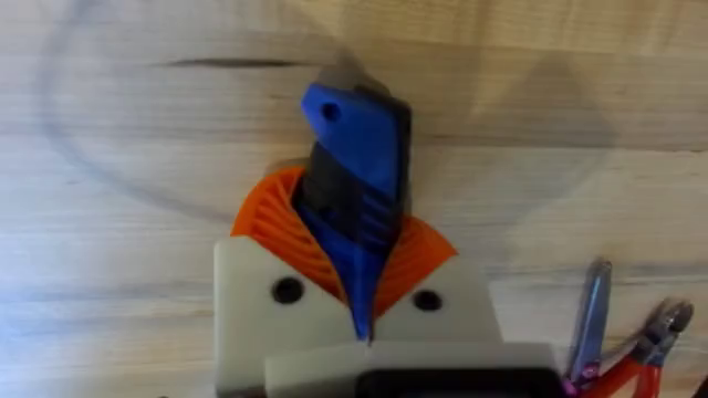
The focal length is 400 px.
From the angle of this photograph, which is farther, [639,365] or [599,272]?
[639,365]

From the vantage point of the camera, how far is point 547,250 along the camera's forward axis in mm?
238

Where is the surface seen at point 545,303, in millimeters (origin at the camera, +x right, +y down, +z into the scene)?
(120, 71, 259)

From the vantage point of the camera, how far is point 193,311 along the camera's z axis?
0.733 ft

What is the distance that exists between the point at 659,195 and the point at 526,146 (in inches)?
3.74

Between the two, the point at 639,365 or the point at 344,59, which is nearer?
the point at 344,59

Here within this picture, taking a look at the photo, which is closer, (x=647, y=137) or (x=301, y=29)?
(x=301, y=29)

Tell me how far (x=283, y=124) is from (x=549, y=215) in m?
0.153

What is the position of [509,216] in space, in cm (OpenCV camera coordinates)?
(8.3, 1.3, 22.3)

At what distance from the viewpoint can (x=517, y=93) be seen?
0.623ft

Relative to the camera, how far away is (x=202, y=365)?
9.59 inches

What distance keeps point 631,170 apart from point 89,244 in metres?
0.282

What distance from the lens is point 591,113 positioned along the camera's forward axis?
0.200m

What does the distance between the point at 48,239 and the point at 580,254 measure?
0.286m

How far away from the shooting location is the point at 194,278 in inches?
8.39

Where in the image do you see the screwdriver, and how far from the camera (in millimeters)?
(356,155), 174 millimeters

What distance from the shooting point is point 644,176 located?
223mm

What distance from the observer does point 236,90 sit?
17.1cm
